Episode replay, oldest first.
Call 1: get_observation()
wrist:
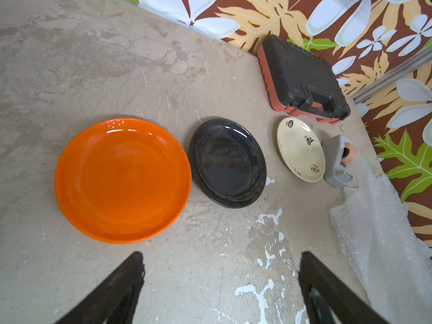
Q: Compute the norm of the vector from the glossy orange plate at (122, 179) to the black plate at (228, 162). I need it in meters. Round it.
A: ~0.16 metres
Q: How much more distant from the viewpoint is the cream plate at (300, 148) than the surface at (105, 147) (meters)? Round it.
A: ~0.20 metres
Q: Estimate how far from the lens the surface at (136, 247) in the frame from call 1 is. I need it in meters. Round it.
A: ~0.22 metres
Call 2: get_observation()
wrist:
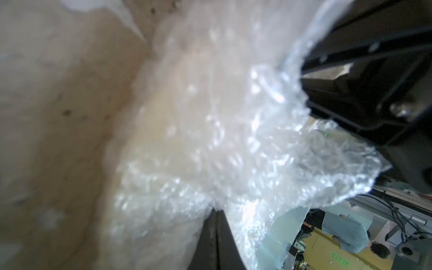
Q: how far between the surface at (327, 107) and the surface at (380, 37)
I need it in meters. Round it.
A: ~0.03 metres
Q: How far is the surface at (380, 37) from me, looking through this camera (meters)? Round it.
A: ~0.06 metres
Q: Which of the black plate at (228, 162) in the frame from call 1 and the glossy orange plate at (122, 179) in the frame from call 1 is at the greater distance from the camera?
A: the black plate
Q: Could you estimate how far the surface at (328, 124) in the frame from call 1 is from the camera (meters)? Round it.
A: ~0.55 metres
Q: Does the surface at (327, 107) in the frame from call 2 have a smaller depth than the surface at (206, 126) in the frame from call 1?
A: yep
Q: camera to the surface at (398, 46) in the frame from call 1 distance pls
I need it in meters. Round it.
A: ~0.56 metres
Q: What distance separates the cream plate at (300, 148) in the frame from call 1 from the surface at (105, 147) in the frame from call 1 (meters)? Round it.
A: ~0.40 metres
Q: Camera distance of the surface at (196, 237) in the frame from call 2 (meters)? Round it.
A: ~0.08 metres
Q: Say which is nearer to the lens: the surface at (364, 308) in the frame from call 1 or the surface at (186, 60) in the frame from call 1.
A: the surface at (364, 308) in the frame from call 1
